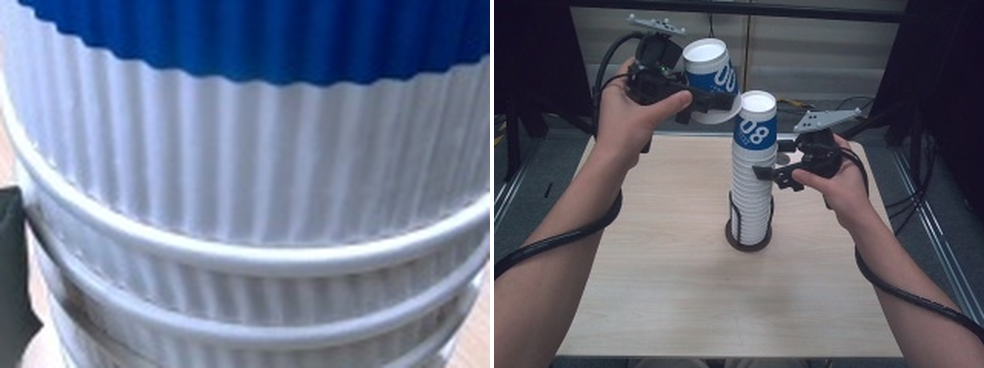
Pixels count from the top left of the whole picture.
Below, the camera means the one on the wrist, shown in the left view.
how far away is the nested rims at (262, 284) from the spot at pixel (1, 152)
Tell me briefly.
Somewhere around 43.1 centimeters.
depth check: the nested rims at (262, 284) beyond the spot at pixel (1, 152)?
nope
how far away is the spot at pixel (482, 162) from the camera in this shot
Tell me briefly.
Close to 6.8 centimeters.
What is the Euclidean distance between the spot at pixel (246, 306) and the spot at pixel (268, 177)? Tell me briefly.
It comes to 1.6 centimeters.
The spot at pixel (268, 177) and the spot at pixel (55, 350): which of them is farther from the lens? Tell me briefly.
The spot at pixel (55, 350) is deeper.
